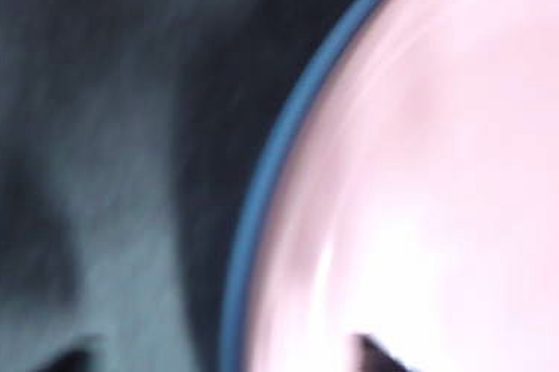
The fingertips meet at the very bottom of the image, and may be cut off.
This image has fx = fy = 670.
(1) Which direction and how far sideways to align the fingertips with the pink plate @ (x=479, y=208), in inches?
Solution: It's 2.5 inches right.
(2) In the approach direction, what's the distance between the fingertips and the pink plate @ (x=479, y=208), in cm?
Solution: 5.2 centimetres forward.
